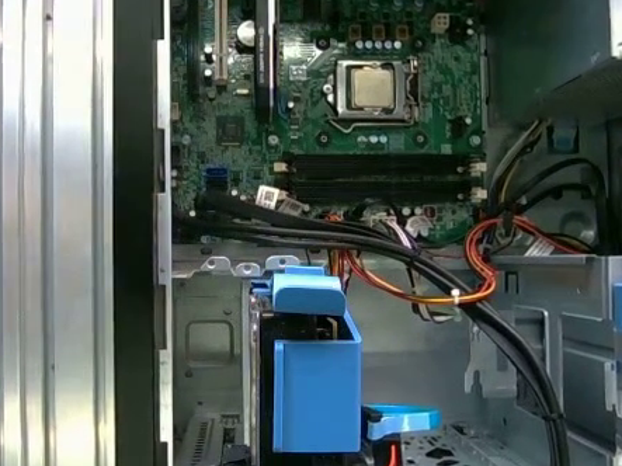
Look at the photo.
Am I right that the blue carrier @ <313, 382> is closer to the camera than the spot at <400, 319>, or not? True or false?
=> True
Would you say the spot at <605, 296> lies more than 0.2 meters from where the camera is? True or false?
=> True
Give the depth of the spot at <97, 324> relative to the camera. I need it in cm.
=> The spot at <97, 324> sits about 41.6 centimeters away.
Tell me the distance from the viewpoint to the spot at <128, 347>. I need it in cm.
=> 25.2 centimeters, roughly.
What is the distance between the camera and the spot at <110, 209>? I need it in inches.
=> Roughly 16.5 inches from the viewpoint.
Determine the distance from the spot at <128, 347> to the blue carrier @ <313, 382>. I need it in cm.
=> About 15.6 centimeters, straight-line.
